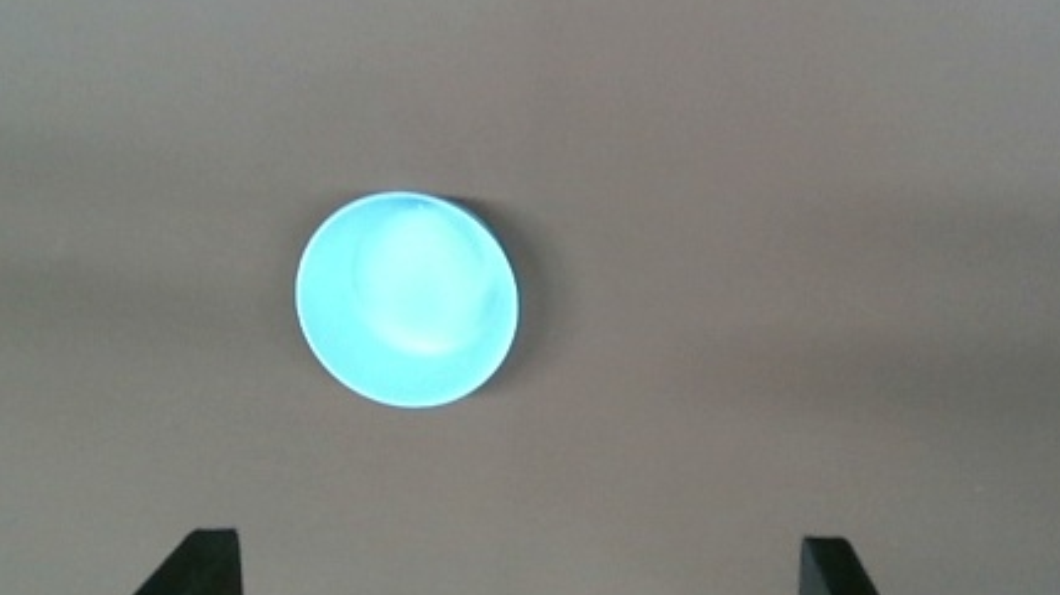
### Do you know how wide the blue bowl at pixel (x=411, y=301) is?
Edge to edge, the blue bowl at pixel (x=411, y=301) spans 4.8 inches.

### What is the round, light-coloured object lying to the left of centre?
It looks like a light blue bowl or cup, seen from above.

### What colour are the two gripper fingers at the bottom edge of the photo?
Black or very dark grey.

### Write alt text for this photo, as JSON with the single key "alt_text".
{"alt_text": "A round light blue container seen from above on a plain grey-brown surface, with two dark gripper fingers at the bottom edge."}

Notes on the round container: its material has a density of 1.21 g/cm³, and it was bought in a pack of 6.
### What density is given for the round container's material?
The density given for its material is 1.21 g/cm³.

